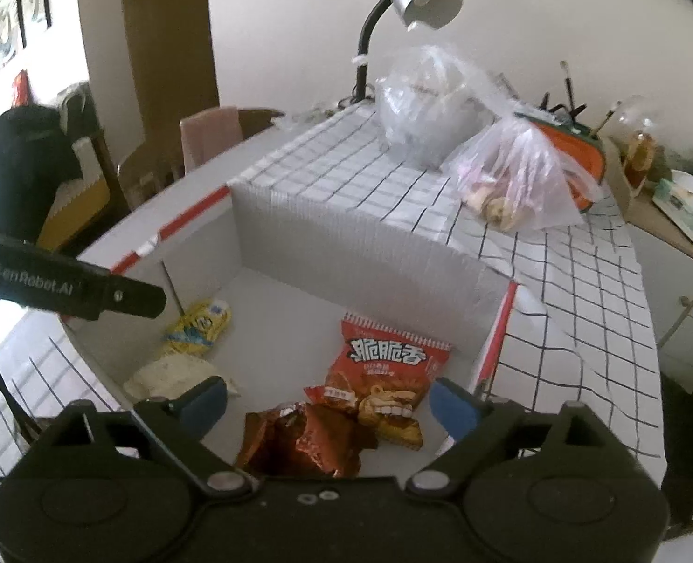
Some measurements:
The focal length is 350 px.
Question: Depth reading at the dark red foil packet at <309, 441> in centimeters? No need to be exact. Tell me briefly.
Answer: Roughly 20 centimetres.

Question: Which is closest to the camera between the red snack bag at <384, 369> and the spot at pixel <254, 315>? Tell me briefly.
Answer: The red snack bag at <384, 369> is closest.

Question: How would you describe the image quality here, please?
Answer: The image is somewhat soft and hazy, with bright light coming in at the left.

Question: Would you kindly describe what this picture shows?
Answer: A black gripper with blue pads is positioned over an open cardboard box holding several packets, with plastic bags and a lamp further back in a room.

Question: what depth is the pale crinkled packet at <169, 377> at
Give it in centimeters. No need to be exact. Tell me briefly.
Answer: Depth: 23 centimetres.

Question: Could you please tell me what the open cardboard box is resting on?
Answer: The box is resting on a table covered with a white and black checked cloth.

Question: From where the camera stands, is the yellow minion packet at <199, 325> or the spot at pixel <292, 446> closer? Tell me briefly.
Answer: The spot at pixel <292, 446> is nearer the lens.

